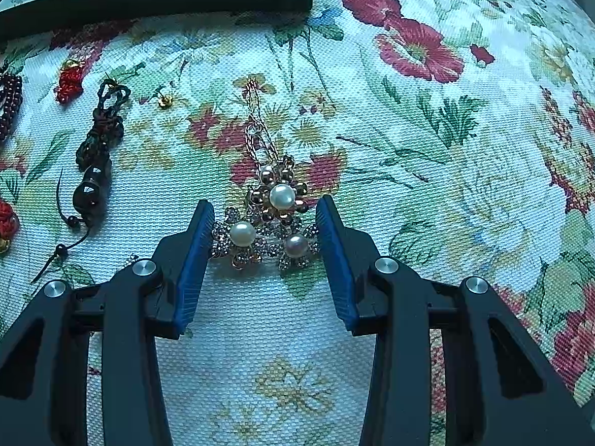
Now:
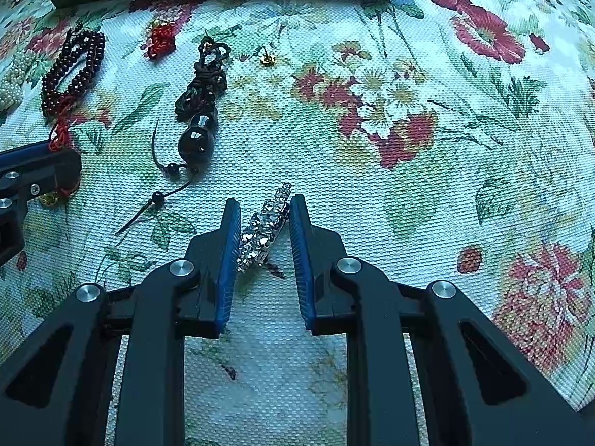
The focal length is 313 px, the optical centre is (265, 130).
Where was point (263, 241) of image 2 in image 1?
hidden
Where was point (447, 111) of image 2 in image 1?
[359, 148]
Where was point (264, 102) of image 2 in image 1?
[158, 150]
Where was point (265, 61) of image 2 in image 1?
[162, 103]
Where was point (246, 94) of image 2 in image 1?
[142, 140]
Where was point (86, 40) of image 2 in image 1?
[7, 83]
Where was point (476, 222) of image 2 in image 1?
hidden
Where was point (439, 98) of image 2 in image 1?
[351, 133]
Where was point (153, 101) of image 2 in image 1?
[59, 149]
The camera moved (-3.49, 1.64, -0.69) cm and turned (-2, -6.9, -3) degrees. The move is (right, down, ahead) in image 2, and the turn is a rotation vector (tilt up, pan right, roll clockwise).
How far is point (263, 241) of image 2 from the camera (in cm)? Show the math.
Match in image 1: hidden, so can't triangulate
Depth by eye ≈ 11.8 cm
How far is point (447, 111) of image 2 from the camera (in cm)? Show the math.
Match in image 1: (359, 148)
Lens distortion: too large to triangulate
Depth by eye ≈ 14.5 cm
